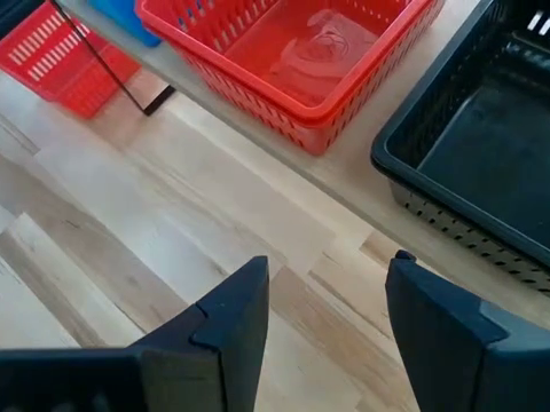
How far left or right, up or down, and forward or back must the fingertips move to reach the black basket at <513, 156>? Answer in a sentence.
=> I'd say 4.1in to the right, 0.5in up and 3.7in forward.
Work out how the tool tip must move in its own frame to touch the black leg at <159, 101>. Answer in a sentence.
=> It's 6.5in to the left, 0.9in up and 13.2in forward.
